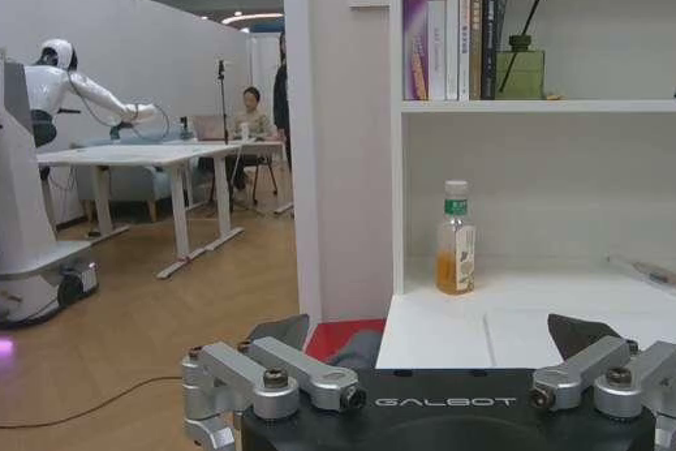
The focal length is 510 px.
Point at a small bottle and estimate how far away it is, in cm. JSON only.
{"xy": [457, 235], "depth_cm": 89.7}
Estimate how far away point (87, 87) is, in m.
2.779
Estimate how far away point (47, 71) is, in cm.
266.7
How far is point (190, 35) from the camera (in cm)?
553.2
